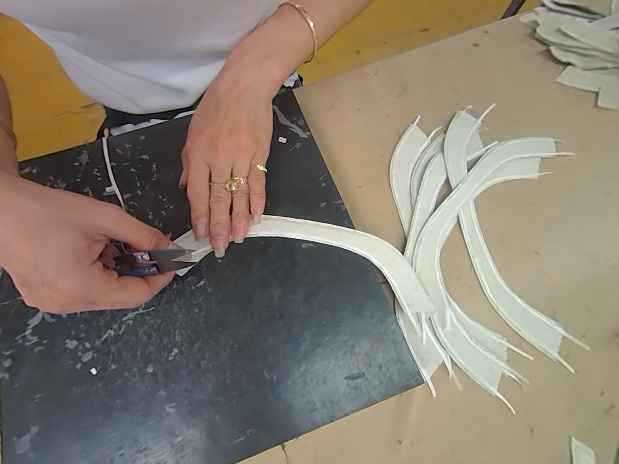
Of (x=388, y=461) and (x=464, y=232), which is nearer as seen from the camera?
(x=388, y=461)

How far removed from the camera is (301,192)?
25.4 centimetres

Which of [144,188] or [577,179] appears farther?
[577,179]

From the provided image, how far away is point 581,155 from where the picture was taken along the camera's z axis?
11.34 inches

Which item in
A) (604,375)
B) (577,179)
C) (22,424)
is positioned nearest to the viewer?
(22,424)

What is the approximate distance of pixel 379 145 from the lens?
0.292 m

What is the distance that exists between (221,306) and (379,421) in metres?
0.161

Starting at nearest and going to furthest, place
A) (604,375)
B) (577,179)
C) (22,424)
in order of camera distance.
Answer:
(22,424) → (604,375) → (577,179)

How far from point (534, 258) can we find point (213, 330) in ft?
1.004

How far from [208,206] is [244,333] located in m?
0.112

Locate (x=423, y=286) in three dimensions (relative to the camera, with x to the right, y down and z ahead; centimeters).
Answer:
(10.4, 4.9, 23.9)

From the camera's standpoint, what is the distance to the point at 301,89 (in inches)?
12.15

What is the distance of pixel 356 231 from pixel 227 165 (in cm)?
12.5

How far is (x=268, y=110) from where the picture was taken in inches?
9.51

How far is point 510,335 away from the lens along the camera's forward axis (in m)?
0.235

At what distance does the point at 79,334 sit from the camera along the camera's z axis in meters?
0.212

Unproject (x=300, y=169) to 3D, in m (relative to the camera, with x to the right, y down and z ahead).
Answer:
(-0.009, -0.061, 0.260)

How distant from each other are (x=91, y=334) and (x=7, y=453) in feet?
0.296

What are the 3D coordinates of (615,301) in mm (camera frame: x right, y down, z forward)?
(282, 64, 243)

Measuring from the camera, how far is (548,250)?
0.851 feet

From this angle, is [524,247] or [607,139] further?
[607,139]

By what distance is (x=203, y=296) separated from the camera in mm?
223

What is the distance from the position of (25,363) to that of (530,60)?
0.597 metres
